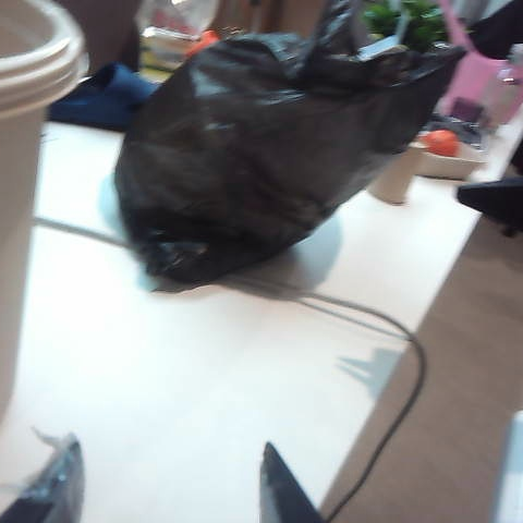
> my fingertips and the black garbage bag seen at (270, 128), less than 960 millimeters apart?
Yes.
